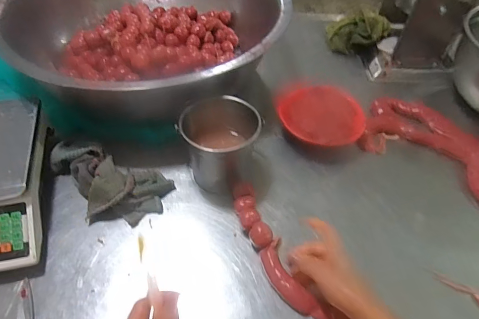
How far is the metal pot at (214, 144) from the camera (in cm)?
63.3
